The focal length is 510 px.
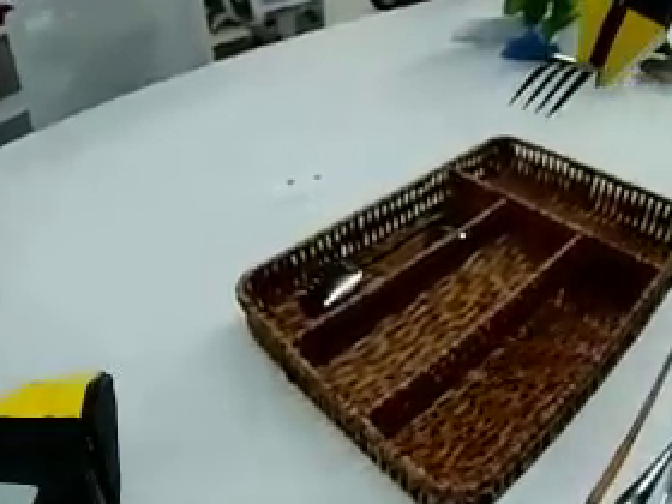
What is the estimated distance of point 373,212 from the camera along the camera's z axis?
48.0cm

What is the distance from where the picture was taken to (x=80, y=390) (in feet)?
0.339

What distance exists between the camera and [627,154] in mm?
575

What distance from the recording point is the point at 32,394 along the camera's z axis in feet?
0.311

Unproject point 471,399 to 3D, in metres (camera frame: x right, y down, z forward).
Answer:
(0.096, 0.110, 0.351)

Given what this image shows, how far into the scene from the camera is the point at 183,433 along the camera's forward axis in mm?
359

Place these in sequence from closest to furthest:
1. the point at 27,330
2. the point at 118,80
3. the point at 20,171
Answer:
the point at 27,330 < the point at 20,171 < the point at 118,80

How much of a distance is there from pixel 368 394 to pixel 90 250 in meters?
0.380

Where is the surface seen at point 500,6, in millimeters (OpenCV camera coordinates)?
(456, -676, 1234)

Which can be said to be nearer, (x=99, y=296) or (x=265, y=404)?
(x=265, y=404)

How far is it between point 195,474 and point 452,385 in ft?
0.649

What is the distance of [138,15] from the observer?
101.3 centimetres

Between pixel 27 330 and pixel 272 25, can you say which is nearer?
pixel 27 330

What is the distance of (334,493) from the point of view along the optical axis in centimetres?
31.2

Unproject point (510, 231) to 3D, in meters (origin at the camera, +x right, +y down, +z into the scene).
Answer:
(0.170, -0.017, 0.475)

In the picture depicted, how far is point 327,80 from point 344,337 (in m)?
0.620

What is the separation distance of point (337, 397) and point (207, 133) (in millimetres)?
569

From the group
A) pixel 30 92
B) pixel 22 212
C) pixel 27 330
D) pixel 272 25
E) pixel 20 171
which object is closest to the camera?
pixel 27 330

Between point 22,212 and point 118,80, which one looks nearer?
point 22,212

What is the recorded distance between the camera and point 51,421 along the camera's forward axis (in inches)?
3.45

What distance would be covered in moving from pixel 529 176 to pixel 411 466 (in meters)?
0.382

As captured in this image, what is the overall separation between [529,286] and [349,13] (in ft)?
9.823

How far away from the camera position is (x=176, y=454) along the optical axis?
34.4 centimetres
